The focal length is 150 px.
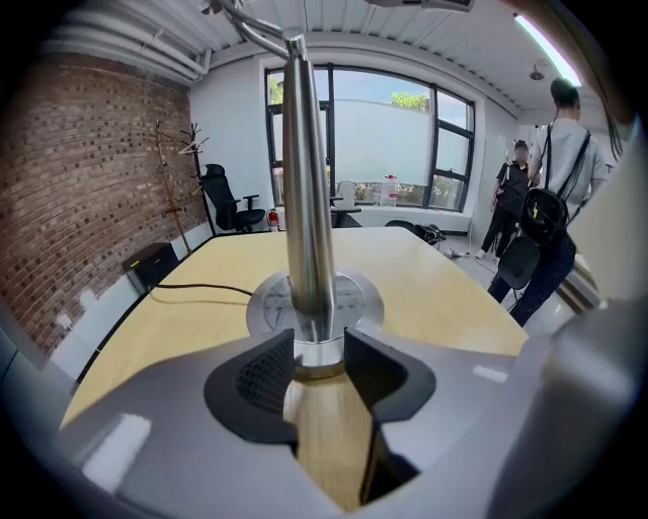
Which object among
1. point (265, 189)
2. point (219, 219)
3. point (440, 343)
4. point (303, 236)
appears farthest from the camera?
point (265, 189)

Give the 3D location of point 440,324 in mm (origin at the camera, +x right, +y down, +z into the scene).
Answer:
(151, 87, 153)

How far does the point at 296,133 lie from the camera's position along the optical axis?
0.082 m

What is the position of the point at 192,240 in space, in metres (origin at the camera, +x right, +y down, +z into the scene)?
(-1.887, -0.220, 1.876)

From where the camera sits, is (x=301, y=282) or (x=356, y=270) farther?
(x=356, y=270)

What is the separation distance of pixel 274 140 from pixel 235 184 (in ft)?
2.985

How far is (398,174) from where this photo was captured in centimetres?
216.6

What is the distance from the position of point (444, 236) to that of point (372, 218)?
1441 millimetres

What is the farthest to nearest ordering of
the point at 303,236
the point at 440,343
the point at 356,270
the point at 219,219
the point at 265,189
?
the point at 265,189 > the point at 219,219 > the point at 356,270 > the point at 440,343 > the point at 303,236

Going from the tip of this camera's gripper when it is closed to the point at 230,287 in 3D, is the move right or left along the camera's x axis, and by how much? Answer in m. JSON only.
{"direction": "left", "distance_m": 0.141}

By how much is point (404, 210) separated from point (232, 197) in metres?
2.629

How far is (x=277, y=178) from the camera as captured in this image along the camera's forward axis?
2.236 m

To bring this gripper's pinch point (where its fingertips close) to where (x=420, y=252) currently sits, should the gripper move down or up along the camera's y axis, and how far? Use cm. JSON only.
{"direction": "up", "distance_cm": 6.0}

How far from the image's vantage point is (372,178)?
221.7 centimetres

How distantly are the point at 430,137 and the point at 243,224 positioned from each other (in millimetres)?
3200

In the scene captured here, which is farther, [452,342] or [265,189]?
[265,189]

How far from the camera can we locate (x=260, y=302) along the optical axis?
161 mm

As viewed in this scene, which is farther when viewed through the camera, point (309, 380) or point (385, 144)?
point (385, 144)

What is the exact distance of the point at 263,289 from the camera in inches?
7.08

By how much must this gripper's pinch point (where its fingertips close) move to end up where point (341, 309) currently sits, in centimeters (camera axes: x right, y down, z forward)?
(1.3, 0.0, 3.4)

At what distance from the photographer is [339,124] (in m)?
1.835

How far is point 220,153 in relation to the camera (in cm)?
171.4

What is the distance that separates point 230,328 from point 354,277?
17.0 cm

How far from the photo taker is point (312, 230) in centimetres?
10.7

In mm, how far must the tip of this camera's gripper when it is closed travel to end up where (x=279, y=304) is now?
71

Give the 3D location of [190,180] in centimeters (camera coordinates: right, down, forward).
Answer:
(-191.3, -110.6, 172.2)

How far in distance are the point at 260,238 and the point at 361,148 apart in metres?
2.371
